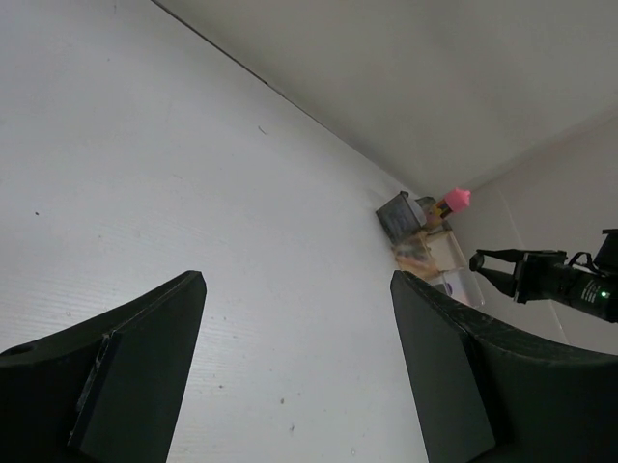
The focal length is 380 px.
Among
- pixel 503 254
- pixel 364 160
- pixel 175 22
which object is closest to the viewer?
pixel 175 22

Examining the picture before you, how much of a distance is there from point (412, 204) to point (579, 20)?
1.263ft

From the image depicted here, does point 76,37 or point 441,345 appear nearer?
point 441,345

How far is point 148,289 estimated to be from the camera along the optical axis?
311 mm

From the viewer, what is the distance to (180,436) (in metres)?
0.278

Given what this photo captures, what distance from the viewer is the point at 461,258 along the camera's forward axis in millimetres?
714

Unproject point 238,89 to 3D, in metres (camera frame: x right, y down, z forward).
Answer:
(-0.108, -0.217, 0.551)

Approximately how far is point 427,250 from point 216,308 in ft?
1.331

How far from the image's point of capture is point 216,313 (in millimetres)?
351

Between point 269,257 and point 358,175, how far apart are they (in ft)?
1.134

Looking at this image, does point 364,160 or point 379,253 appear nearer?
point 379,253

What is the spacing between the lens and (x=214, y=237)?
0.390 metres

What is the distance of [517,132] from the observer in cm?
79.9

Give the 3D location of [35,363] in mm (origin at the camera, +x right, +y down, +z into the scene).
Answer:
(-45, 20, 61)

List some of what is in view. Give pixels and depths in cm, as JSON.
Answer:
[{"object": "table", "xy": [145, 173], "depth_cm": 36.3}]

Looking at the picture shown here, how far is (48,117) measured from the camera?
1.035 ft

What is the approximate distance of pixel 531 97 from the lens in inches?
28.33

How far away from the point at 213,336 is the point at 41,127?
22.6 centimetres
